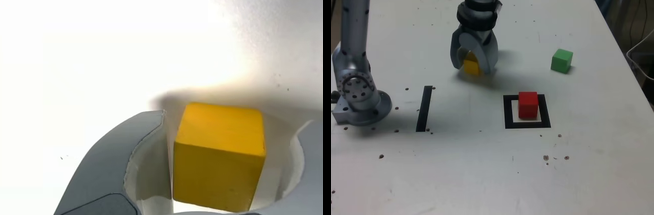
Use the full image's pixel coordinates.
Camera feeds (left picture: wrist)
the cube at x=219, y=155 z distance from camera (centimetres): 11.0
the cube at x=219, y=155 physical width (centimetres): 3.9
